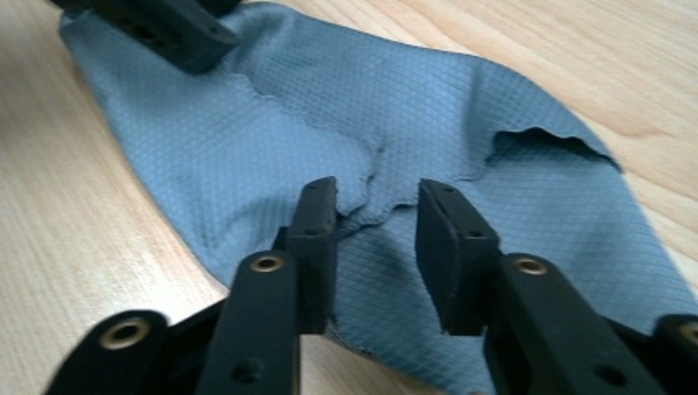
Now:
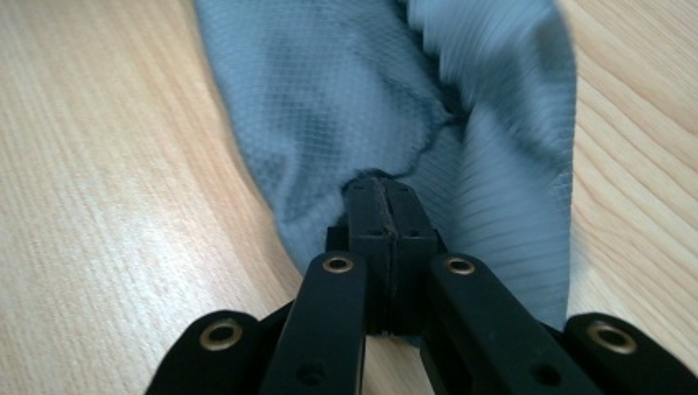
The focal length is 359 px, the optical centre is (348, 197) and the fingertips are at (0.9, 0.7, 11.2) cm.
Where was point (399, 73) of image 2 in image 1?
[326, 115]
